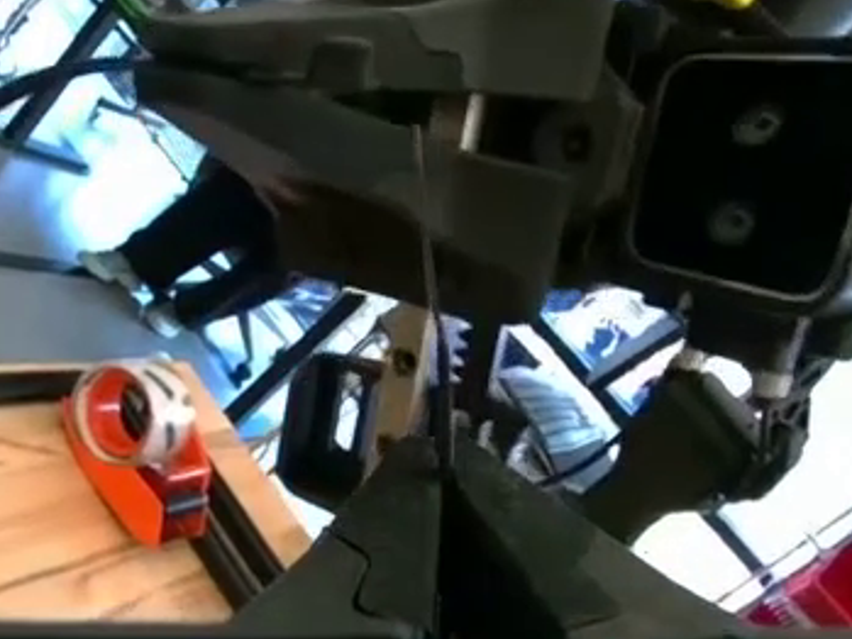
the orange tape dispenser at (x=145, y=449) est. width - 0.106 m
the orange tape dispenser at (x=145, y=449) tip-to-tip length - 0.157 m
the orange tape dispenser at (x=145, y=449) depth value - 0.659 m
